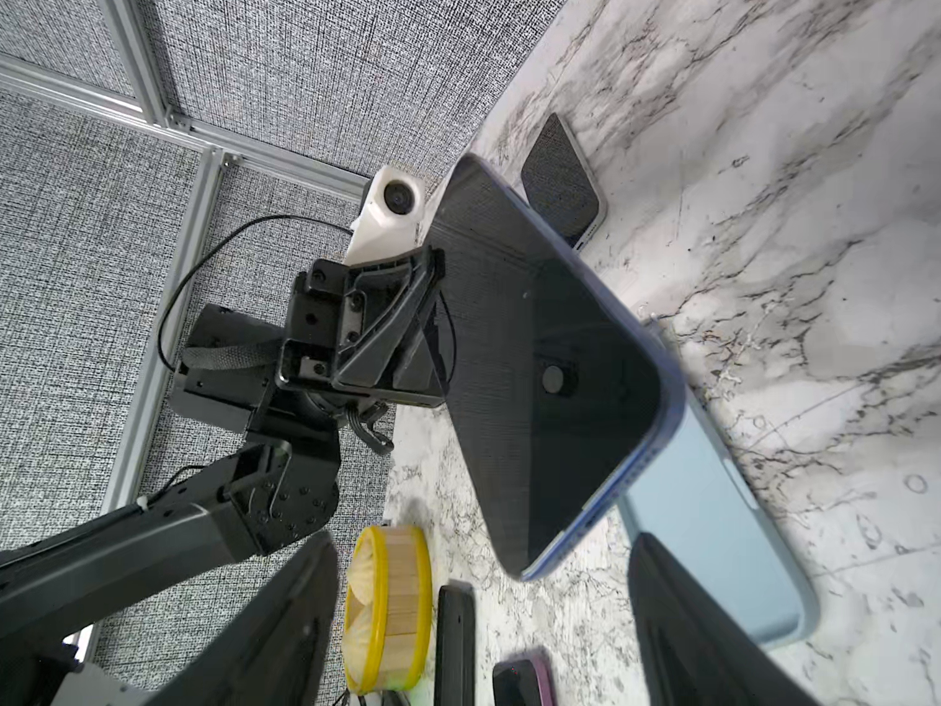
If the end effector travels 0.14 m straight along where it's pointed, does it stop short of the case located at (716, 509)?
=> no
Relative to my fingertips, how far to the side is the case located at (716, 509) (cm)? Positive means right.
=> 11.4
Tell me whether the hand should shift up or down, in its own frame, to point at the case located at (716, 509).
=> down
